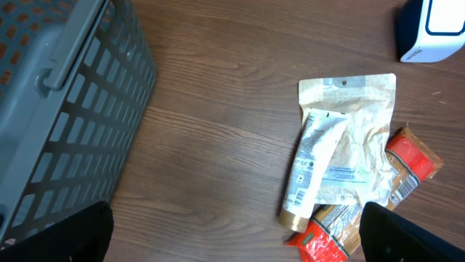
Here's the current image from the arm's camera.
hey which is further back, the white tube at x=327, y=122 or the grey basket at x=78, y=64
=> The white tube sits farther back.
